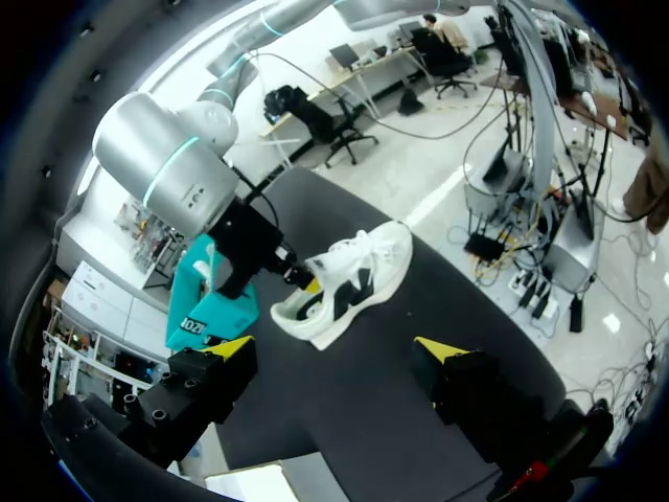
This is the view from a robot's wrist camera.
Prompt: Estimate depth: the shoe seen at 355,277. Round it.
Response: The camera sees the shoe seen at 355,277 at a depth of 0.36 metres.

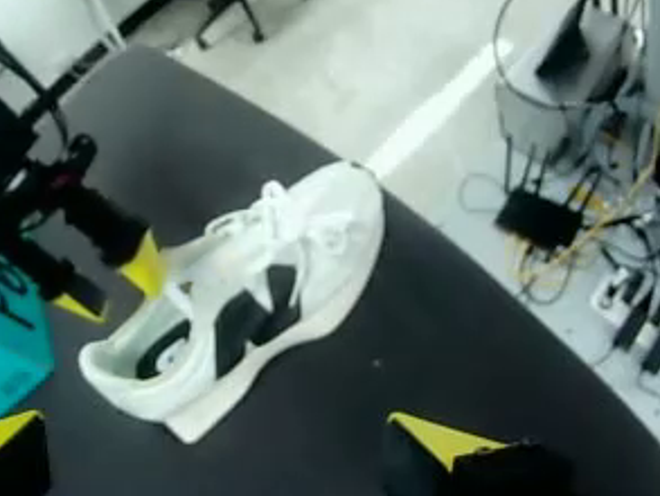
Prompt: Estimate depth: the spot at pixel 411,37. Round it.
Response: The camera sees the spot at pixel 411,37 at a depth of 1.79 metres.

